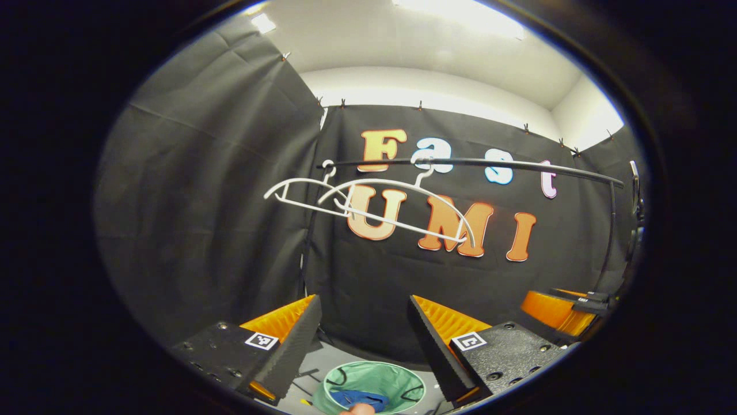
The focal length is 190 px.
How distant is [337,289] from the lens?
981 millimetres

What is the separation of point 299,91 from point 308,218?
2.938ft

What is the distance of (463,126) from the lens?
2.872 feet

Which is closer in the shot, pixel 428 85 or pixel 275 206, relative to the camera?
pixel 275 206

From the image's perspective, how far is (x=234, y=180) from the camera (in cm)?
58.1

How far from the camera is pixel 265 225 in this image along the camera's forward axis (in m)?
0.797

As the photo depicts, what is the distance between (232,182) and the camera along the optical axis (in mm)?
576

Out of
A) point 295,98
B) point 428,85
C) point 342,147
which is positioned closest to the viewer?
point 295,98

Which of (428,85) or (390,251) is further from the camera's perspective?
(428,85)

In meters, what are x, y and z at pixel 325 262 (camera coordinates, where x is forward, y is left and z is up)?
(1.033, 0.253, -0.356)

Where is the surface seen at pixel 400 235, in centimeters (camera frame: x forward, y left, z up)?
(92.8, -16.9, -15.1)

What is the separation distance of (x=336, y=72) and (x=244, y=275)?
2577mm

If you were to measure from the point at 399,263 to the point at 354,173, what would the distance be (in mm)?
619

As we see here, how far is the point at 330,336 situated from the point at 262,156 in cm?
126.0

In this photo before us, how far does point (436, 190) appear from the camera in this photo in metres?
0.891

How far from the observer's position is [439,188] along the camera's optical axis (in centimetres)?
88.6

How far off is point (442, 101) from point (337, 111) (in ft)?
3.599

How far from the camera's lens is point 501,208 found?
0.779 m

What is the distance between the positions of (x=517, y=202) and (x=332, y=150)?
1.163 m

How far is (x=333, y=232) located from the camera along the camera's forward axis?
3.488ft

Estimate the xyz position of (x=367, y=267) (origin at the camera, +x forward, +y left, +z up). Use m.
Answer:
(0.955, 0.003, -0.354)

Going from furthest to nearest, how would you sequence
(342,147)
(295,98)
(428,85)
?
(428,85) > (342,147) > (295,98)
